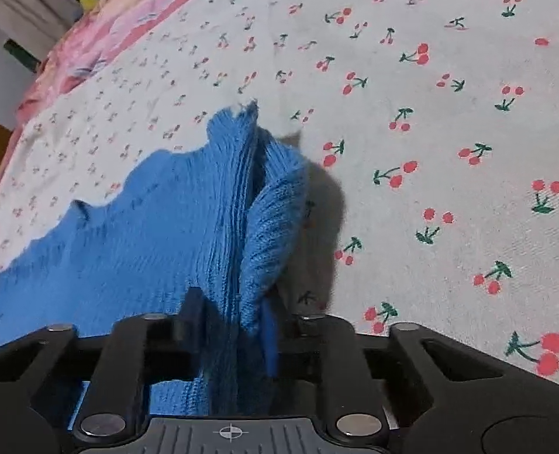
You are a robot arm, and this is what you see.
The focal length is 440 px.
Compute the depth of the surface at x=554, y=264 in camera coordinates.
About 0.115 metres.
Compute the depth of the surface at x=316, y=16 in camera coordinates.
About 0.272 metres.
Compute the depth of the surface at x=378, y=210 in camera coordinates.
About 0.168 metres.
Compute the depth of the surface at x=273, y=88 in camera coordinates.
About 0.265 metres.
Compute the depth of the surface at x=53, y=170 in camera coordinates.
About 0.485 metres.
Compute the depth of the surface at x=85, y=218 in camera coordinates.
About 0.333 metres.
